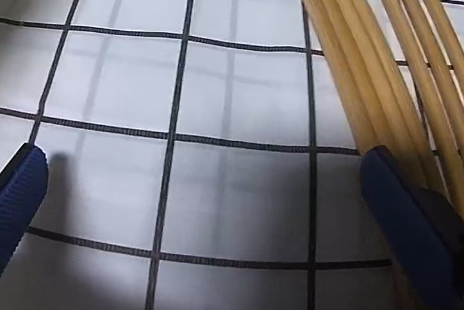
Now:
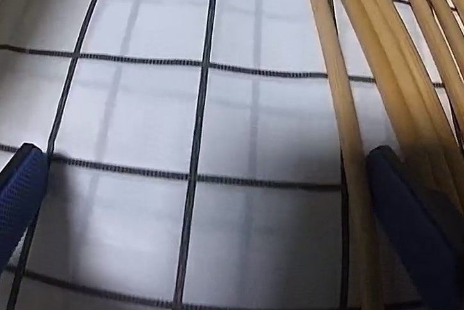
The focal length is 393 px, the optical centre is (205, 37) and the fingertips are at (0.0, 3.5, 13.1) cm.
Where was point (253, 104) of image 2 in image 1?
[229, 74]
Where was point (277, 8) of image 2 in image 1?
out of view
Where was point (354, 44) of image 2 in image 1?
[323, 24]
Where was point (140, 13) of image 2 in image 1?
out of view
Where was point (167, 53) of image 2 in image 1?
[151, 27]
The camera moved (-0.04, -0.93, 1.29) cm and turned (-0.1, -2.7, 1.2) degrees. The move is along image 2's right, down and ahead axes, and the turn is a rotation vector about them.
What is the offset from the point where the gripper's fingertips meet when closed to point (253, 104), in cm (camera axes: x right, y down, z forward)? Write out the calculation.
Same point in image 1: (229, 74)
Lens distortion: small
With the camera's turn undone = (229, 74) rotated by (0.1, 2.7, -1.2) degrees = (248, 73)
Shift in y = 73 - 104 = -31 px
Pixels from centre = 73 - 37 = 36 px
Depth = (focal length * move down - pixels from centre * move ahead) / shift = (393 * (-0.93) - 36 * 1.29) / (-31) = (-365.49 - 46.44) / (-31) = -411.93 / (-31) = 13.3 cm
Right of the camera = (x - centre x) * depth / focal length = (253 - 205) * 13.3 / 393 = 1.6 cm
Down from the camera = (y - centre y) * depth / focal length = (104 - 37) * 13.3 / 393 = 2.3 cm
From the fingertips = (right, down, depth) - fingertips = (1.6, 2.3, 13.3) - (0.0, 3.5, 13.1) = (1.6, -1.2, 0.2) cm
Between the fingers? maybe
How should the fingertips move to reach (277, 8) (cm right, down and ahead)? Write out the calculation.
Same point in image 1: out of view, so can't triangulate
Depth by eye ≈ 14.7 cm
Right of the camera = (x - centre x) * depth / focal length = (277 - 205) * 14.7 / 393 = 2.7 cm
Down from the camera = (y - centre y) * depth / focal length = (8 - 37) * 14.7 / 393 = -1.1 cm
From the fingertips = (right, down, depth) - fingertips = (2.7, -1.1, 14.7) - (0.0, 3.5, 13.1) = (2.7, -4.6, 1.6) cm
Between the fingers? no
